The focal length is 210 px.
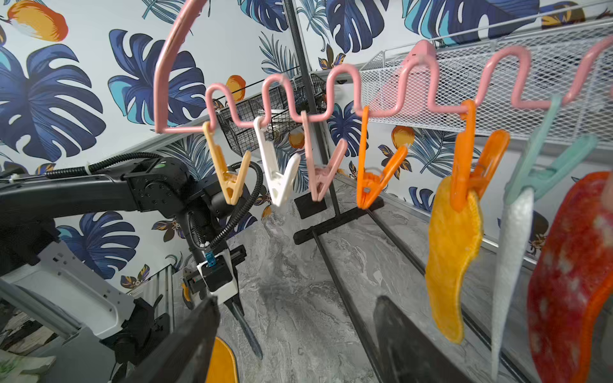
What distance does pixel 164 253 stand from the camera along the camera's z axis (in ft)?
2.498

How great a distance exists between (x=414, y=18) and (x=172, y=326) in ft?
2.944

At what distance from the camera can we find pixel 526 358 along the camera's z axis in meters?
0.340

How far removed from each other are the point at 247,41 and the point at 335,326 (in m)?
0.792

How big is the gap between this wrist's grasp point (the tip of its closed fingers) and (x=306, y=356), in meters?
0.428

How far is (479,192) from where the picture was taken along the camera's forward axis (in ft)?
0.528

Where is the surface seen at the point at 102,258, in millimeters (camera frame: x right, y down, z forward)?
(-607, 206, 668)

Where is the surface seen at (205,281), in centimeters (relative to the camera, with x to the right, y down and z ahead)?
(-11.7, 11.2, 27.4)

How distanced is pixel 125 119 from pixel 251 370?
66.6 cm

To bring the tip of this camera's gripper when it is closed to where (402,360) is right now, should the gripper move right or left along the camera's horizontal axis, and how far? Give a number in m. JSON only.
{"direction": "right", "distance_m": 0.038}

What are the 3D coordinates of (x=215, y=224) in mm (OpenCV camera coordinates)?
(-144, 61, 381)

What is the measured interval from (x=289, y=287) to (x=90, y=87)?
69.5cm

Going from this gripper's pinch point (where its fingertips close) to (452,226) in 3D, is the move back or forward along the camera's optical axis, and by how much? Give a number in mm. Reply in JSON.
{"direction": "forward", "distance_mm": 79}

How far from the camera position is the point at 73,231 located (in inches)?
24.05

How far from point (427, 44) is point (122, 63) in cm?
71.3

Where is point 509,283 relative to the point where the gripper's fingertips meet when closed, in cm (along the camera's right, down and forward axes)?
(17.1, 2.2, 7.8)

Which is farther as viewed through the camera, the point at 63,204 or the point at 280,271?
the point at 280,271

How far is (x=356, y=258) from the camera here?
57.9 cm

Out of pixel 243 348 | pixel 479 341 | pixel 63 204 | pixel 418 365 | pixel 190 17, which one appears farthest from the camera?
pixel 243 348

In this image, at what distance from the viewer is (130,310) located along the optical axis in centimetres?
45.4

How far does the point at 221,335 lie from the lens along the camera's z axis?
1.691 ft

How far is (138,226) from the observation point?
69.2 cm

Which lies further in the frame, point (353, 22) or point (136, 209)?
point (353, 22)

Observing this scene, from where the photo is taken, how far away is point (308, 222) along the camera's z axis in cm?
75.1

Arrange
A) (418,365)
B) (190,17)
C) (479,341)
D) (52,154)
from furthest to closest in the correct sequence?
(52,154) → (479,341) → (190,17) → (418,365)

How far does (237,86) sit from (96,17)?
13.82 inches

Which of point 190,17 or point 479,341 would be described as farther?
point 479,341
